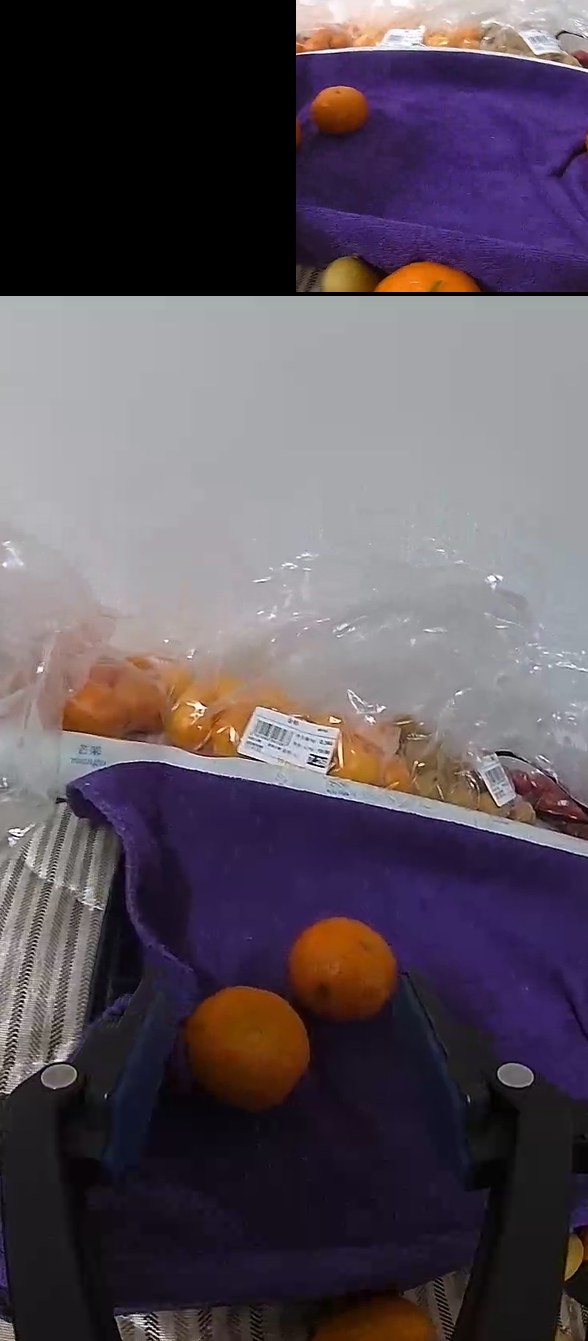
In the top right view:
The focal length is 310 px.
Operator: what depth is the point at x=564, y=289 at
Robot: 10.2cm
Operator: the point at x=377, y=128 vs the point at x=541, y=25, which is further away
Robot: The point at x=541, y=25
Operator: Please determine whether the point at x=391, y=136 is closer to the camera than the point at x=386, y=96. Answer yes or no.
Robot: Yes
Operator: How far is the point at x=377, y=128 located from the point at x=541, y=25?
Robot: 23.2cm
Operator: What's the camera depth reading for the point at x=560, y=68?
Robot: 25.7cm
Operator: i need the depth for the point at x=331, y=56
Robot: 30.0cm
